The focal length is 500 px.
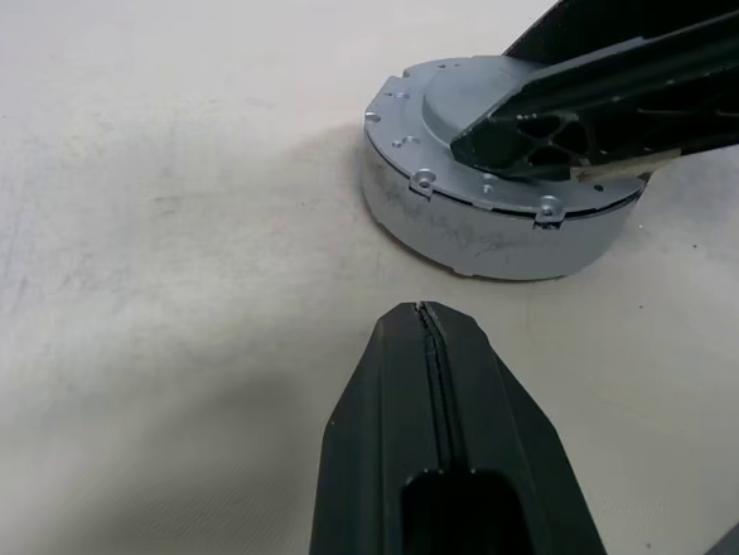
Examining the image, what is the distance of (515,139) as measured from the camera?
0.373ft

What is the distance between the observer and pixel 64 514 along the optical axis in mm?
103

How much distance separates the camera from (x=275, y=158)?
187mm

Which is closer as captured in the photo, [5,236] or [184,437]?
[184,437]

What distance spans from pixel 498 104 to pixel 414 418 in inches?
3.30

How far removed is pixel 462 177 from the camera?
133 mm

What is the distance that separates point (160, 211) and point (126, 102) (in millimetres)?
72

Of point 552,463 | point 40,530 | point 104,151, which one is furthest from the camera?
point 104,151

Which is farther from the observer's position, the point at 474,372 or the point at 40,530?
the point at 40,530

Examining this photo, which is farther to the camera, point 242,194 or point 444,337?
point 242,194

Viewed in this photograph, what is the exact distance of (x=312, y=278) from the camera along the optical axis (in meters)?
0.15

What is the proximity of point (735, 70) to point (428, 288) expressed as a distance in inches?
3.49

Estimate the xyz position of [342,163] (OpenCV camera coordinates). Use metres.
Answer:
(-0.010, -0.043, 0.187)

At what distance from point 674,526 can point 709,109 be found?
0.09m

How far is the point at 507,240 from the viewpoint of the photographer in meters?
0.13

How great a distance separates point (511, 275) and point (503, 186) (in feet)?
0.09

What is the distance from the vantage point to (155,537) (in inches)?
3.98

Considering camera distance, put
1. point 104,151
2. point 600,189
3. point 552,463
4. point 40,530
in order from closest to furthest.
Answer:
point 552,463, point 40,530, point 600,189, point 104,151

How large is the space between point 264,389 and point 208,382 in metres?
0.01

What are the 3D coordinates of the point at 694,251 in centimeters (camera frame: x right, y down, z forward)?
(11.0, -0.9, 16.6)

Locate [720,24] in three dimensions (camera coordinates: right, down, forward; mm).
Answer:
(66, -48, 92)

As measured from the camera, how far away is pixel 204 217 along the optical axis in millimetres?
164

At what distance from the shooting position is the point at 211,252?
15.4 cm
